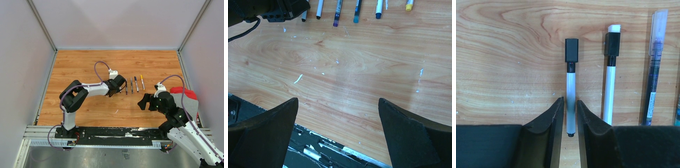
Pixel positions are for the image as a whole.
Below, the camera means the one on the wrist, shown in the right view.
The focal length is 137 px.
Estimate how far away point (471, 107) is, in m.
0.14
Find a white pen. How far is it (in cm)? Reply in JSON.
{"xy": [609, 91], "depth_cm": 14.6}
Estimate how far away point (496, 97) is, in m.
0.14
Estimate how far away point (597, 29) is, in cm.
14.3
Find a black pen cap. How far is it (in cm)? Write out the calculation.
Position in the image: (571, 50)
Edge pixels: (571, 38), (571, 62)
Span in the image = 62 - 38 = 24 px
Physical span: about 2.2 cm
Distance from the camera = focal length * physical span / span in the image = 137 * 2.2 / 24 = 12.6 cm
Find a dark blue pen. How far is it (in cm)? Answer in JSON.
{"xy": [652, 87], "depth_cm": 14.7}
